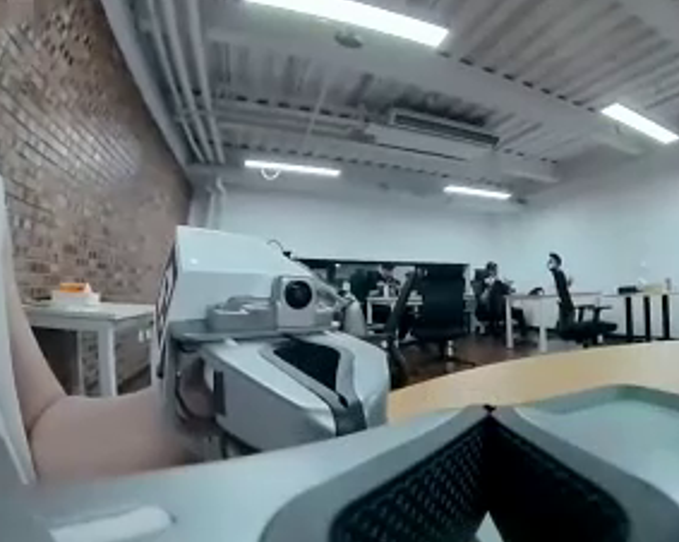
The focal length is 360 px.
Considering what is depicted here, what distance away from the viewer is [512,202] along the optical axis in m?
4.669

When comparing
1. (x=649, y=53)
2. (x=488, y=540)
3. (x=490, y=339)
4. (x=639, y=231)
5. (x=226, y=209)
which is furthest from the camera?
(x=226, y=209)

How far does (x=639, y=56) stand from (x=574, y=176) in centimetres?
240.3

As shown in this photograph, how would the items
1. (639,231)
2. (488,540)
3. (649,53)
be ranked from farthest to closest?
(639,231), (649,53), (488,540)

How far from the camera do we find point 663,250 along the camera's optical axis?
2.902m

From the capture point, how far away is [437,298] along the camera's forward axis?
426.3 cm

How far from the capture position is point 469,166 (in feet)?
14.486

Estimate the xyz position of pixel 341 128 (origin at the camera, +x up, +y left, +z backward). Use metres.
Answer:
(1.563, 0.038, -3.978)

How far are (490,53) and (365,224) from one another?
9.539 feet

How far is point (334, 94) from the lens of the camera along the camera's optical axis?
3499mm

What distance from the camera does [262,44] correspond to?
2338 mm

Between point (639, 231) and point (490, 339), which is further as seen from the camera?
point (490, 339)

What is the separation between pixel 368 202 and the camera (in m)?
5.055

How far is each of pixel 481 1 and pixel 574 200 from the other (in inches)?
130.85

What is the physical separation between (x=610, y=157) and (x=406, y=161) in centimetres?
277.1

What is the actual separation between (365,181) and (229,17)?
2.914 m

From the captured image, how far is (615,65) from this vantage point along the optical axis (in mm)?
2170

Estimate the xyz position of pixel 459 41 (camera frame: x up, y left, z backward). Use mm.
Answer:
(1788, -801, -2396)

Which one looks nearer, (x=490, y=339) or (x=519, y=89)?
(x=519, y=89)

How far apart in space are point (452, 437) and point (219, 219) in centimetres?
541.1

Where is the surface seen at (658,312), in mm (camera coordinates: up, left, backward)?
(-552, -3252, -2797)

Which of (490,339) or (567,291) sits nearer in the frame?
(567,291)

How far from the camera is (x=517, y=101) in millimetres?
2794
